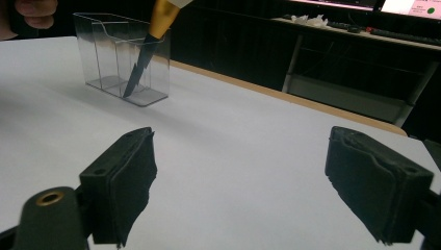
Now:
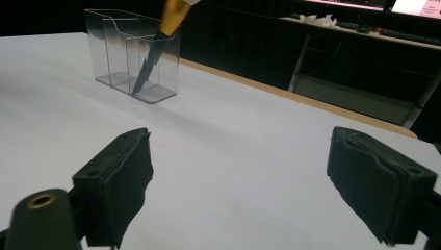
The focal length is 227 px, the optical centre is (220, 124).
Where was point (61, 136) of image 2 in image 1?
[51, 142]
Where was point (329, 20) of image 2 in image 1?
[320, 20]
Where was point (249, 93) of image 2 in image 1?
[240, 94]
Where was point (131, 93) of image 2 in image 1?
[122, 96]
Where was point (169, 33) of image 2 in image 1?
[158, 36]
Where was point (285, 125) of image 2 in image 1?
[276, 125]
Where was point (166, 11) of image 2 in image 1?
[156, 15]
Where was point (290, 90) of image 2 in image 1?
[284, 90]
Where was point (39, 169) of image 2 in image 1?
[26, 175]
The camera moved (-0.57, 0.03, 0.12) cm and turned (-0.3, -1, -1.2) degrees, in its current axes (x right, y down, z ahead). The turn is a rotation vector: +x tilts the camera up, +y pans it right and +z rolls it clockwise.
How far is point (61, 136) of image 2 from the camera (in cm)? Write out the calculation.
In image 1: (51, 142)
Lens distortion: small
With the camera's turn undone = (51, 142) rotated by (0.3, 1, 1.2) degrees = (57, 137)
Shift in x = 57 − 61 = -4 px, too small to triangulate
Depth ≈ 22.7 cm
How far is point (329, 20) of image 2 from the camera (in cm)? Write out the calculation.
In image 1: (320, 20)
Lens distortion: small
With the camera's turn undone = (320, 20) rotated by (0.3, 1, 1.2) degrees = (327, 20)
Shift in x = 327 − 329 = -2 px, too small to triangulate
Depth ≈ 115.1 cm
